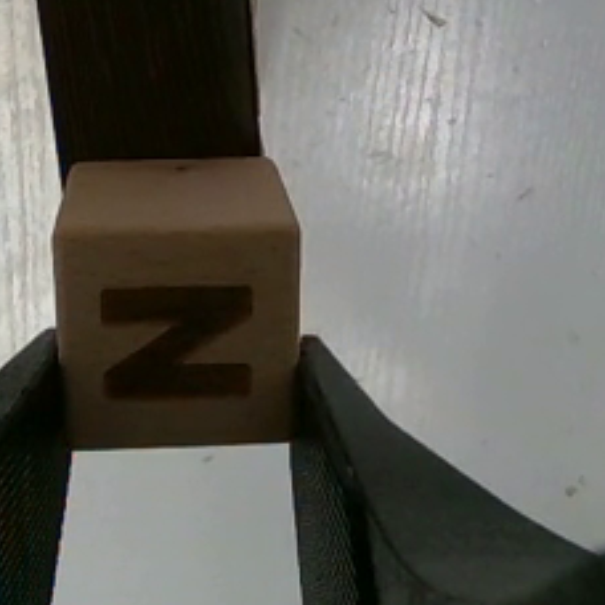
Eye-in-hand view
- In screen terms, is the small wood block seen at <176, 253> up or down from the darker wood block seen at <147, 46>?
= down
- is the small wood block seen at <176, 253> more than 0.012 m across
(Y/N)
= Y
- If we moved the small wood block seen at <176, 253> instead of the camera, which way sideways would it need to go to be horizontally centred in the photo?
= right
